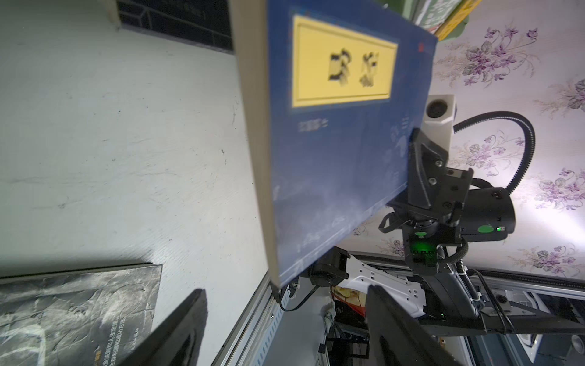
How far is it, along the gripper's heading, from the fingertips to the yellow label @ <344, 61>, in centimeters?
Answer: 5.1 centimeters
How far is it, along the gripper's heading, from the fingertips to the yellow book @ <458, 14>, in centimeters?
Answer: 17.8 centimeters
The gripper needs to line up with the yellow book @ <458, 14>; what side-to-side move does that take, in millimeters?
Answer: 161 millimeters to the right
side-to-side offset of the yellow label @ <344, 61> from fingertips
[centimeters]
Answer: 2.7 centimeters to the right
